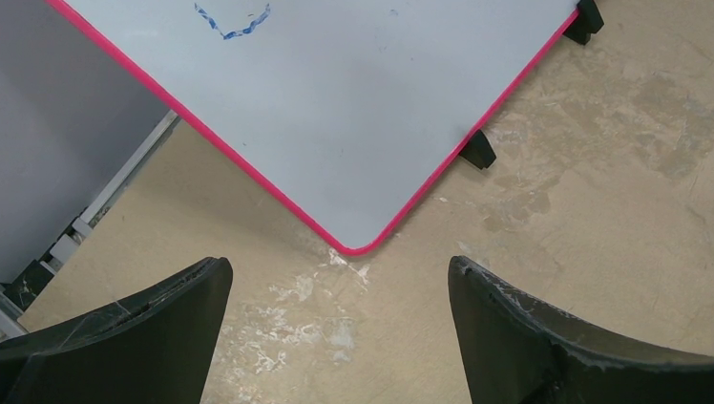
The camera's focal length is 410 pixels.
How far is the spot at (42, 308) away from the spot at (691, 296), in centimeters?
52.1
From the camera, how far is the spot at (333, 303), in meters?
0.327
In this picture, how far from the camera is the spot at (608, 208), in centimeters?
32.7
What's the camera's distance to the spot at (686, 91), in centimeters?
34.5
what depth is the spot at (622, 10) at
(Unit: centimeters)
36.7
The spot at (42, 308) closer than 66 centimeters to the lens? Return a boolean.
true
